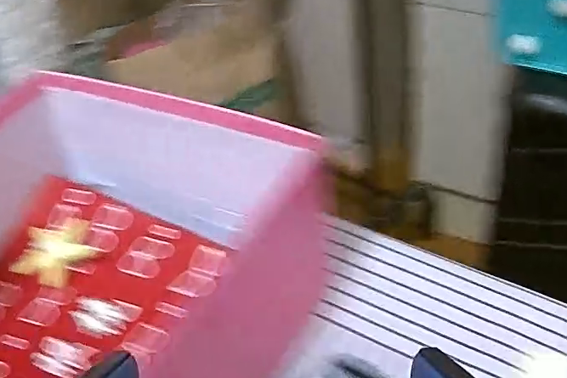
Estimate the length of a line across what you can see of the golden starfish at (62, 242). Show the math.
True span ≈ 4.8 cm
Edges: (27, 273), (85, 223)
Apparent span = √((85 − 27)² + (273 − 223)²) = 77 px
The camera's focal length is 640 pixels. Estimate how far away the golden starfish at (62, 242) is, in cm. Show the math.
Depth = focal length × true span ÷ apparent span = 640 × 4.8 ÷ 77 = 39.9 cm
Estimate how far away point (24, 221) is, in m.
0.40
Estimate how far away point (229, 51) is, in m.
1.15
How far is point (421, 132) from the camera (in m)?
1.16
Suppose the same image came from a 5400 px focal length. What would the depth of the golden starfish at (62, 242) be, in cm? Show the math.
Depth = focal length × true span ÷ apparent span = 5400 × 4.8 ÷ 77 = 336.6 cm
